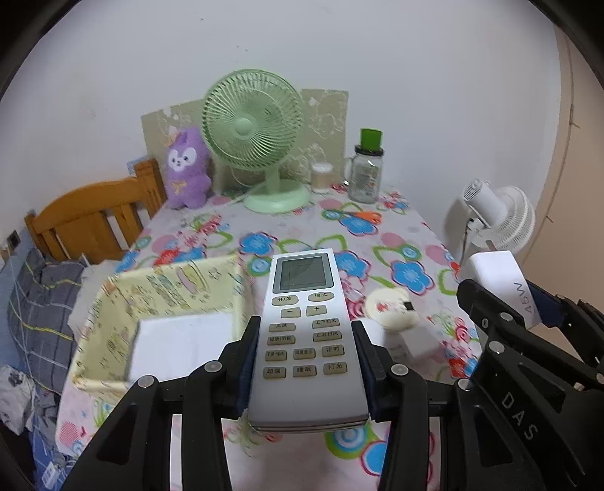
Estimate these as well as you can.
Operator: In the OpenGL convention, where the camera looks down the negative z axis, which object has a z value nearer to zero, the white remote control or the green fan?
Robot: The white remote control.
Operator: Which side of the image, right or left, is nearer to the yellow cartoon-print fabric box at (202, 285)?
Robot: Left.
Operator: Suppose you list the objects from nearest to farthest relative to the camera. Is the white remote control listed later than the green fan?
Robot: No.
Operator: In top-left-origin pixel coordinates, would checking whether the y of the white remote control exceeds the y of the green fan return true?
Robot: Yes.
